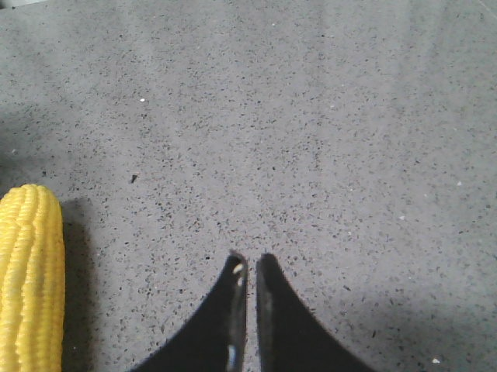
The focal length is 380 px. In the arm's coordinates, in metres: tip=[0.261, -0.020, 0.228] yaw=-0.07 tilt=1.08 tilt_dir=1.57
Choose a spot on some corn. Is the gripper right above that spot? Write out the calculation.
Corn: pixel (31, 280)
Where the gripper would land: below the picture
Gap right in the picture ≈ -0.127 m
Gap up in the picture ≈ 0.044 m
Picture right, in the arm's axes = (cos(yaw), sin(yaw)) = (cos(-0.07), sin(-0.07)) = (0.998, -0.070)
Picture up, in the arm's axes = (-sin(yaw), cos(yaw)) = (0.070, 0.998)
Move = gap right × picture right + gap up × picture up = -0.127 × (0.998, -0.070) + 0.044 × (0.070, 0.998) = (-0.124, 0.053) m
Goal = tip + move = (0.261, -0.020) + (-0.124, 0.053) = (0.137, 0.033) m
Distance to move = √((-0.124)² + 0.053²) = 0.135 m
Lined up (within 0.02 m)? 0.135 ≥ 0.02, so no
